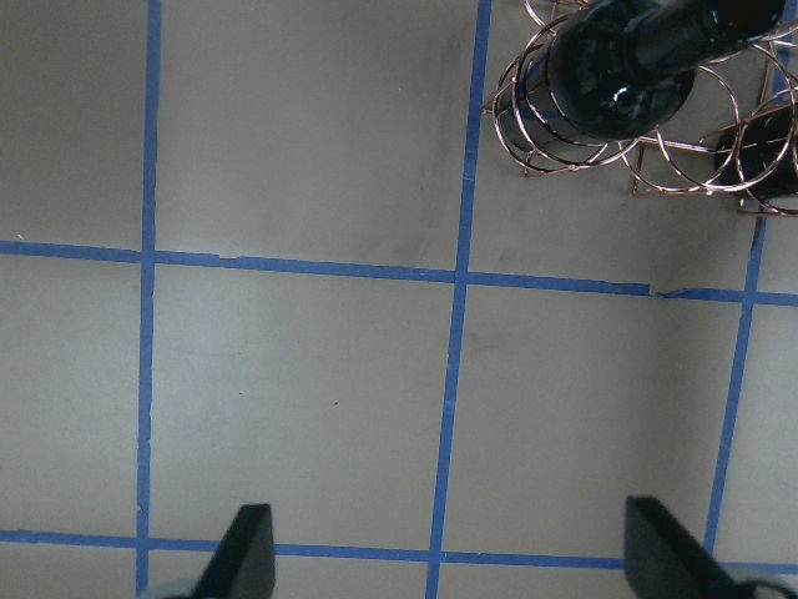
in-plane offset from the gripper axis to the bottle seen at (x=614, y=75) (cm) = 8.3 to the right, 15.0 up
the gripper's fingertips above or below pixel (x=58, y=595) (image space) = above
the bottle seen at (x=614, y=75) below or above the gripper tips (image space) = above
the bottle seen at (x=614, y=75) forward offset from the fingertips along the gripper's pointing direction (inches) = 4.5
